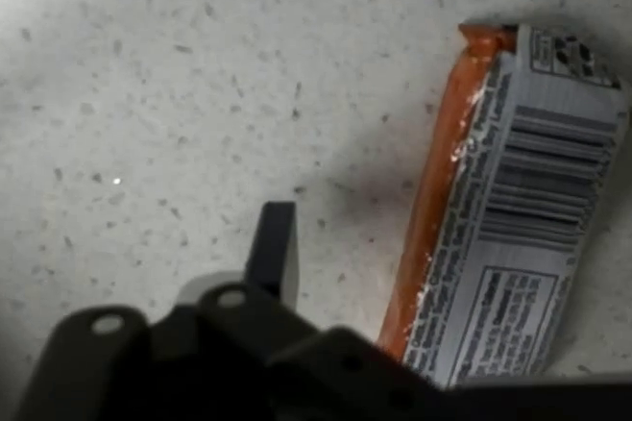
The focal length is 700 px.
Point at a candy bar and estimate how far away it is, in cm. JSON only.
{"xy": [525, 191], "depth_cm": 15.6}
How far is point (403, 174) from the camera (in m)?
0.18
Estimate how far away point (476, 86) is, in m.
0.15
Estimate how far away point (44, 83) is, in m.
0.17
